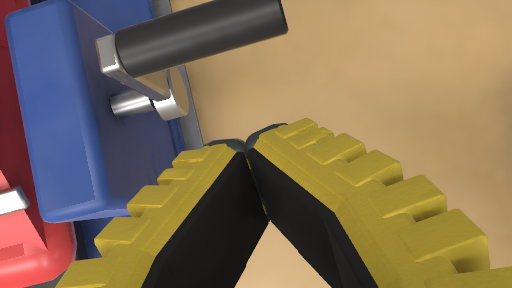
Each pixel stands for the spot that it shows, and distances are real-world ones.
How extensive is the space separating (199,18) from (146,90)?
61 millimetres

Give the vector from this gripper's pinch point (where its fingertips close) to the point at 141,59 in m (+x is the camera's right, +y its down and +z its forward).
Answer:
(-0.048, -0.045, 0.059)

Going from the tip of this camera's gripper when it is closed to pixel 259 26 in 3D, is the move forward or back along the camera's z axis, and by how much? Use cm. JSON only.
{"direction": "forward", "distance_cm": 5.4}

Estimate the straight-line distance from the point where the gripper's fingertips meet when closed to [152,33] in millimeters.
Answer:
90

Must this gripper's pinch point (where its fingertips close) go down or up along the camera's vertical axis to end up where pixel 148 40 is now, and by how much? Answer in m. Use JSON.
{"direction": "up", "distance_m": 0.053}

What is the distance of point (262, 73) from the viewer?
15.83 inches

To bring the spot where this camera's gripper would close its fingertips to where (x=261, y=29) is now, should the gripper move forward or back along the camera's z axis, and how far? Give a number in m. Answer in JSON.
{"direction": "forward", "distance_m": 0.055}

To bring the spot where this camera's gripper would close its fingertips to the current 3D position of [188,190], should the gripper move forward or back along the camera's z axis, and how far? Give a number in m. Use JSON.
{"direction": "back", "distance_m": 0.025}

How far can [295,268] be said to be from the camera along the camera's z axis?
1.254 feet

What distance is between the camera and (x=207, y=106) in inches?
16.00

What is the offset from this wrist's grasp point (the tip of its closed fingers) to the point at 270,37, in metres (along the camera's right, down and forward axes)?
(0.005, -0.055, 0.060)

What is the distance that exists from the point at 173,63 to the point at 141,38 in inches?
0.65

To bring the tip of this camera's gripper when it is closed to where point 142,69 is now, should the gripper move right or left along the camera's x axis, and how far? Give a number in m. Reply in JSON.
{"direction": "left", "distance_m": 0.049}

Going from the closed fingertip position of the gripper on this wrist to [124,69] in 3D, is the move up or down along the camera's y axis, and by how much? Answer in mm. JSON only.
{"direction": "up", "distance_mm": 42}

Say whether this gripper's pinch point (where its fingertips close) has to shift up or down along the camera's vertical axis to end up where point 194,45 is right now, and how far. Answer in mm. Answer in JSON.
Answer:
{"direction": "up", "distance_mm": 51}

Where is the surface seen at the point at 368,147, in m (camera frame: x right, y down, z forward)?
(0.090, 0.003, 0.383)

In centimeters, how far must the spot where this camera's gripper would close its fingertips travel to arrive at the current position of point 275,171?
2.5

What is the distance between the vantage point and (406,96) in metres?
0.383

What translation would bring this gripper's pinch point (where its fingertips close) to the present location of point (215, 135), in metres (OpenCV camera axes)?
(-0.035, -0.017, 0.263)

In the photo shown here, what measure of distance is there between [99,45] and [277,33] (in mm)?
75
